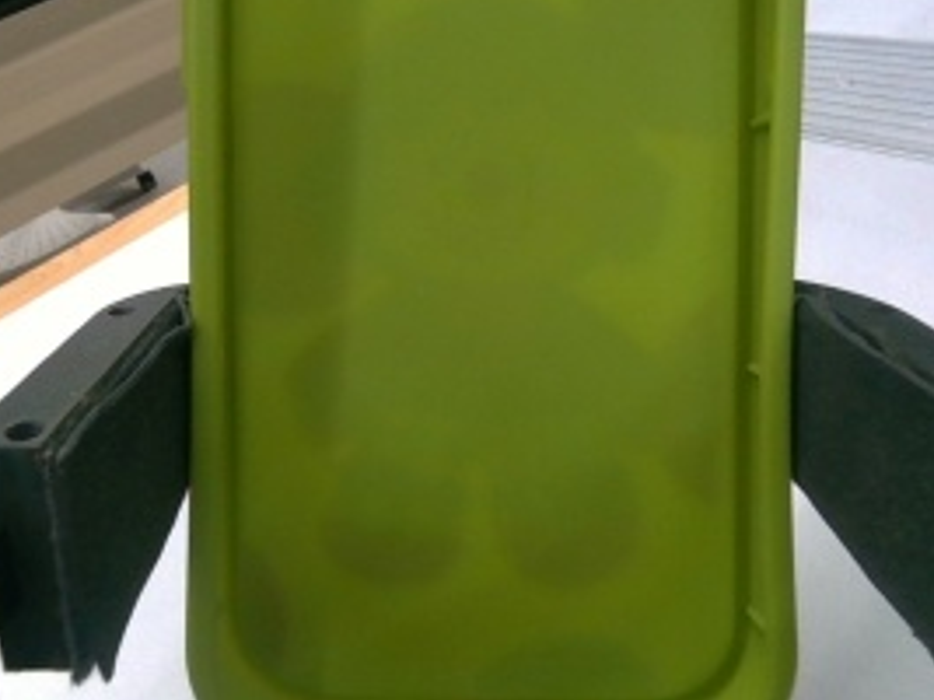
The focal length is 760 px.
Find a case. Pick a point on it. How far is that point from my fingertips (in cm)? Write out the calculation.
Where the fingertips would meet: pixel (474, 333), depth ≈ 11.4 cm
Case: pixel (491, 299), depth ≈ 9.9 cm
Forward = object depth − fingertip depth = 9.9 − 11.4 = -1.5 cm
Right of the fingertips ≈ 0.1 cm
Down from the fingertips ≈ -0.5 cm
Total distance = √(forward² + right² + down²) = √((-1.5)² + 0.1² + (-0.5)²) = 1.6 cm
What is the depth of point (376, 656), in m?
0.099
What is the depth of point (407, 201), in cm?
9.8
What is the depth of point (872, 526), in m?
0.078
